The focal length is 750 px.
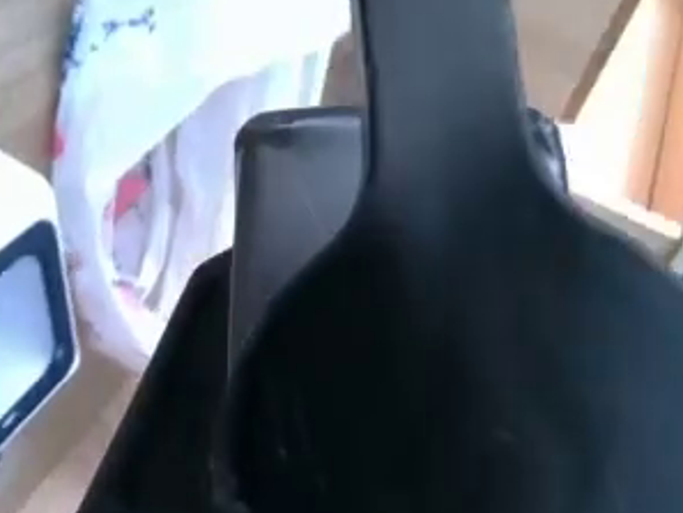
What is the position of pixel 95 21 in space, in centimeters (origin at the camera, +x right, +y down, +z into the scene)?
(-11.2, -10.6, 34.1)

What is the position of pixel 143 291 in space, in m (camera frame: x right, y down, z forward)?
(-0.135, 0.024, 0.501)

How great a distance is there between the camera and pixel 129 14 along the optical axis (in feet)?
1.09

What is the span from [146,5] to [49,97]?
63 mm

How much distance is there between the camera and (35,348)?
1.011 feet

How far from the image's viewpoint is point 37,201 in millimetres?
279

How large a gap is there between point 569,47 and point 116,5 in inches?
21.53

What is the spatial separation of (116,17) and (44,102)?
51 mm

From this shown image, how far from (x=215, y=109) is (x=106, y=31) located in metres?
0.14

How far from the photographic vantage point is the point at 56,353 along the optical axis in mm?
325

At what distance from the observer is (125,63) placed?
33.0 centimetres

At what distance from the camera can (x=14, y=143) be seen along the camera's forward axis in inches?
13.19

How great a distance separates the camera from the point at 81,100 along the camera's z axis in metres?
0.34

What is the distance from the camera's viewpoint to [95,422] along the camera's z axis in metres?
0.55

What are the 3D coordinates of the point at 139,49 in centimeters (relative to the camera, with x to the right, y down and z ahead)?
(-8.9, -9.0, 32.8)

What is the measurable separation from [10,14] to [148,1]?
5.9 centimetres

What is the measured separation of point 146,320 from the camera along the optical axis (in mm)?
479
